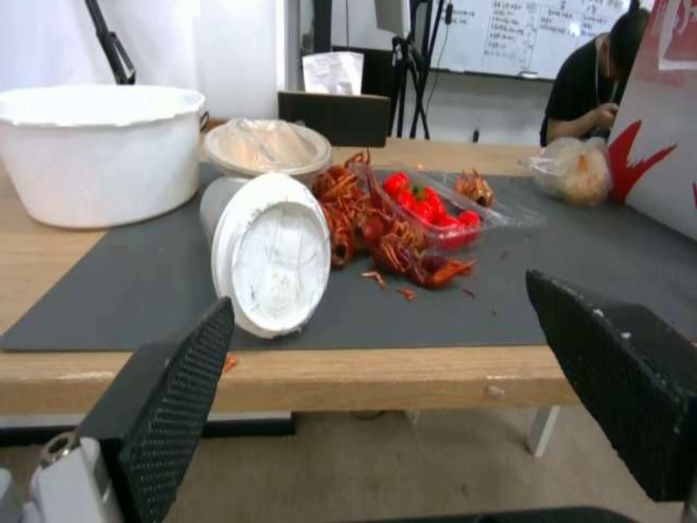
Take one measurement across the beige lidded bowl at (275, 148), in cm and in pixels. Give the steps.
Physical span ≈ 15.5 cm
Edge pixels: (202, 145), (332, 151)
Apparent span = √((332 - 202)² + (151 - 145)²) = 130 px
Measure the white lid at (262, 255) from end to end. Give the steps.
Physical span ≈ 8.9 cm
Edge pixels: (210, 264), (330, 244)
Apparent span = √((330 - 210)² + (264 - 244)²) = 122 px
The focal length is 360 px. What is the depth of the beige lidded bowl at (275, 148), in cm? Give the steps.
Distance from the camera = focal length × physical span / apparent span = 360 × 15.5 / 130 = 42.9 cm
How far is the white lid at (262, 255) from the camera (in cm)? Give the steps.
Distance from the camera = focal length × physical span / apparent span = 360 × 8.9 / 122 = 26.3 cm
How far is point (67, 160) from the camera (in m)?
0.37
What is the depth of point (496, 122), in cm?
306.5
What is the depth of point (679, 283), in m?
0.39
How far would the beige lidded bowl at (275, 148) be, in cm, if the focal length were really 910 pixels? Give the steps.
Distance from the camera = focal length × physical span / apparent span = 910 × 15.5 / 130 = 108.5 cm
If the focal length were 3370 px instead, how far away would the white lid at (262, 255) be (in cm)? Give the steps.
Distance from the camera = focal length × physical span / apparent span = 3370 × 8.9 / 122 = 245.8 cm
